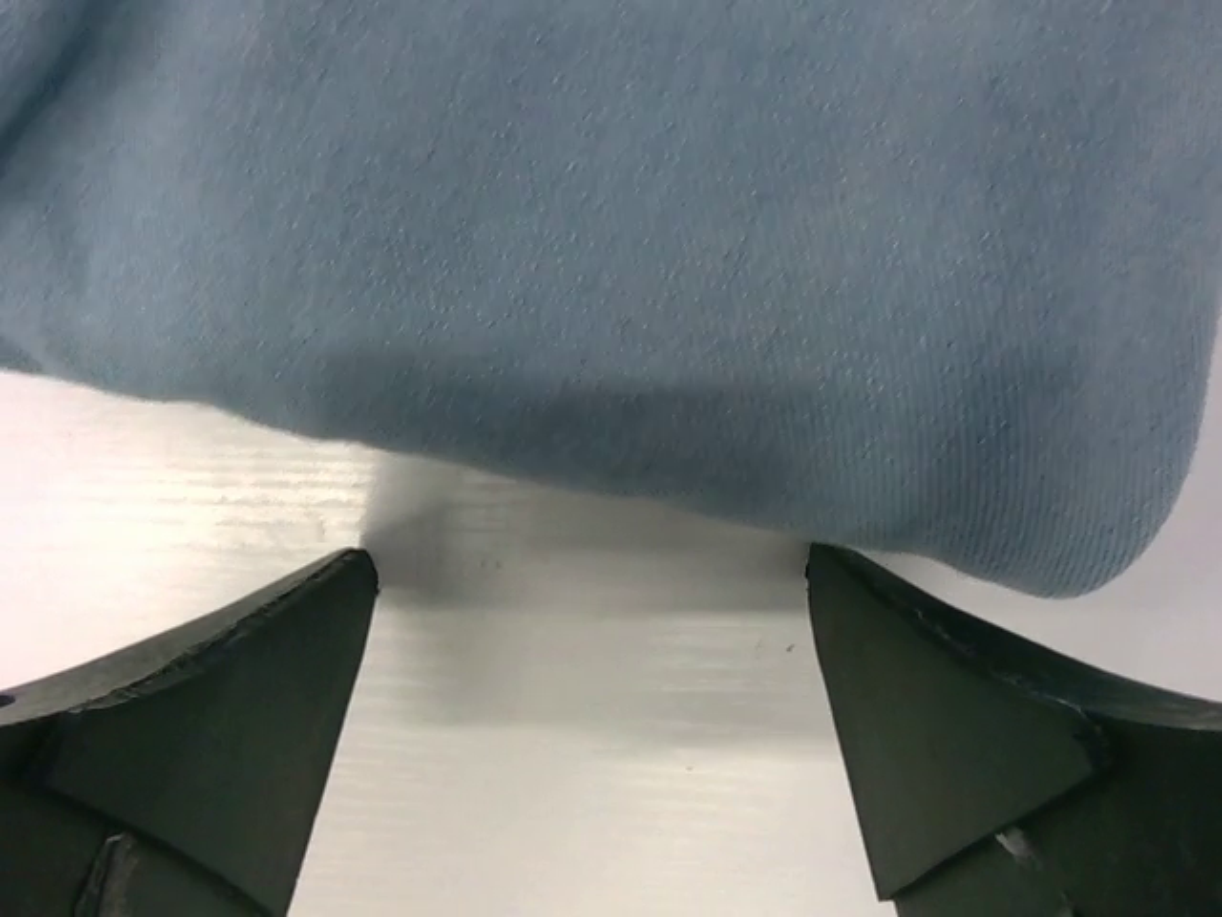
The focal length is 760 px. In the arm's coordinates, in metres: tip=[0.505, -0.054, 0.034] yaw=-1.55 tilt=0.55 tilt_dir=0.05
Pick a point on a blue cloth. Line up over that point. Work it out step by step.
Blue cloth: at (846, 272)
Where the gripper would land: (588, 558)
Error right in the image ≈ 0.037 m
Error up in the image ≈ 0.058 m
Image right, in the arm's axes = (cos(yaw), sin(yaw)) = (cos(-1.55), sin(-1.55)) = (0.021, -1.000)
Image up, in the arm's axes = (-sin(yaw), cos(yaw)) = (1.000, 0.021)
Move = error right × image right + error up × image up = 0.037 × (0.021, -1.000) + 0.058 × (1.000, 0.021) = (0.059, -0.036) m
New position = tip + move = (0.505, -0.054) + (0.059, -0.036) = (0.564, -0.090) m
Length of the move = √(0.059² + (-0.036)²) = 0.069 m
Lined up already (within 0.02 m)? 0.069 ≥ 0.02, so no
